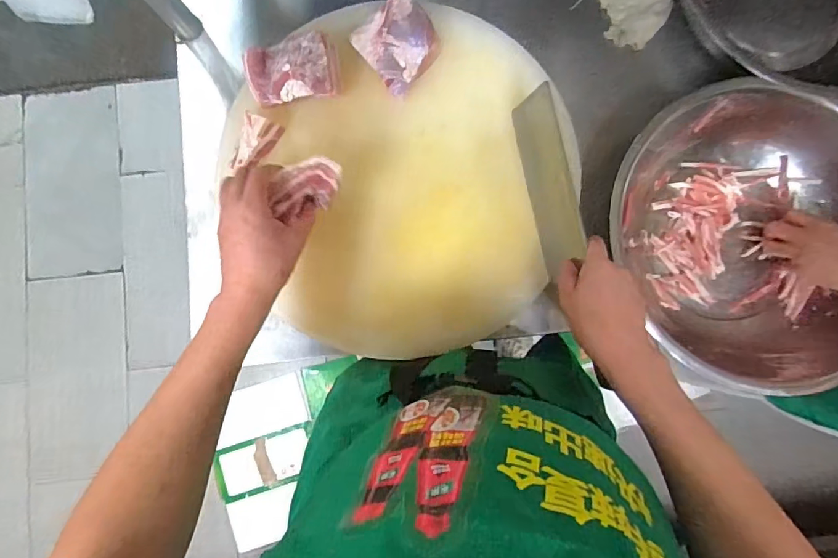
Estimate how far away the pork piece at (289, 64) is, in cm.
58.9
